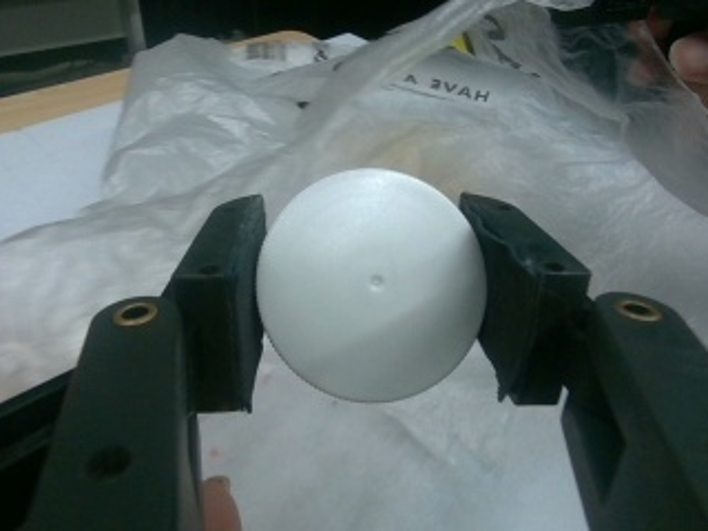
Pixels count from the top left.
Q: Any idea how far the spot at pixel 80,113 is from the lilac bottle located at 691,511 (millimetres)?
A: This image doesn't seem to have a lilac bottle in it.
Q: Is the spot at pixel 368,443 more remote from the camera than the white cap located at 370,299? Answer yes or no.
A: Yes
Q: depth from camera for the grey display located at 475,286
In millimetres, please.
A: I can't spot any grey display.
